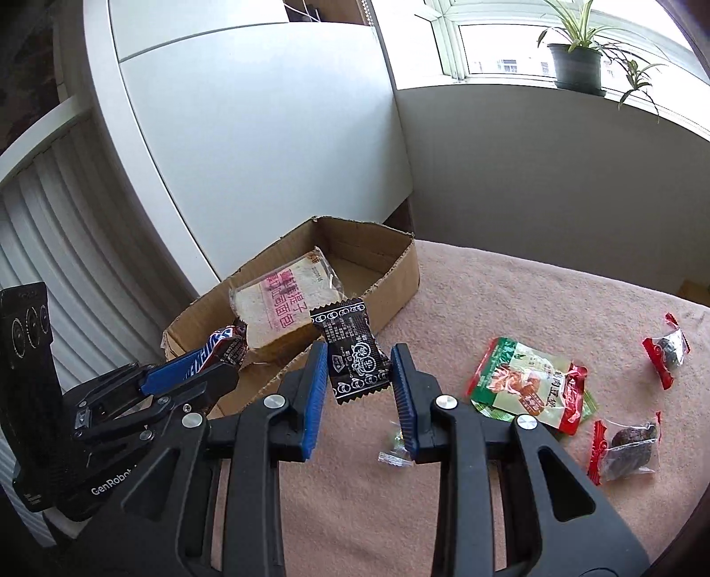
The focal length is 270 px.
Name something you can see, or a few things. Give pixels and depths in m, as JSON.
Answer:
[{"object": "black packet", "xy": [353, 355], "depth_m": 0.116}]

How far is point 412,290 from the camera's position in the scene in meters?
0.282

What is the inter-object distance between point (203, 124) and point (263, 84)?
12.4 cm

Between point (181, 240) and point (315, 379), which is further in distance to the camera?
point (181, 240)

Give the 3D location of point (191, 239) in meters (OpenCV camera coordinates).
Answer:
(-0.212, -0.053, 0.302)

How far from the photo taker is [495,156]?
57.7cm

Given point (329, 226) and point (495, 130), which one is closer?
point (329, 226)

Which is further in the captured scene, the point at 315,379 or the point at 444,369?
the point at 444,369

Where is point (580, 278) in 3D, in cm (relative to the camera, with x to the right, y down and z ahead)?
(25.6, -0.2, 23.4)

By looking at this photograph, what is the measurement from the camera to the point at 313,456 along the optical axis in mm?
179

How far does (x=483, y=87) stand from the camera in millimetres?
476

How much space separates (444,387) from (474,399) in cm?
3.5

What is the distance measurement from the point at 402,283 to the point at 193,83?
0.368m

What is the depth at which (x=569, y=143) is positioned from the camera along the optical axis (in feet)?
1.419

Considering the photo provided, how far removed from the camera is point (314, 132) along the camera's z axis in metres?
0.439

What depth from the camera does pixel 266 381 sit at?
241mm

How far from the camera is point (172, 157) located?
0.257 metres

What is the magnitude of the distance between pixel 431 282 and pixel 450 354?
0.096m
